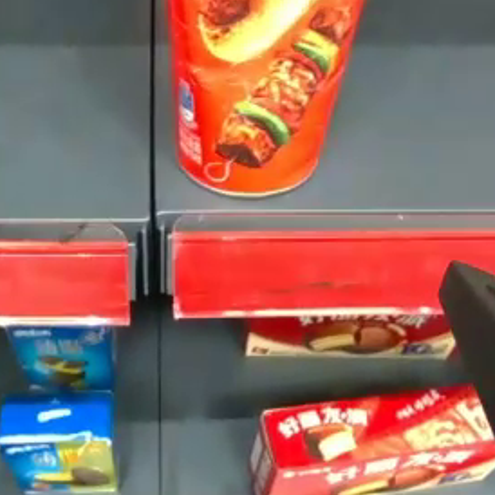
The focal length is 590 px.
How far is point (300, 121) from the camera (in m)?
0.23
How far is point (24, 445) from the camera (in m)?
0.48
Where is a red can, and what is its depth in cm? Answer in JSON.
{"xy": [261, 71], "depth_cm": 21.3}
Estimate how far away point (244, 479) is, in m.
0.57
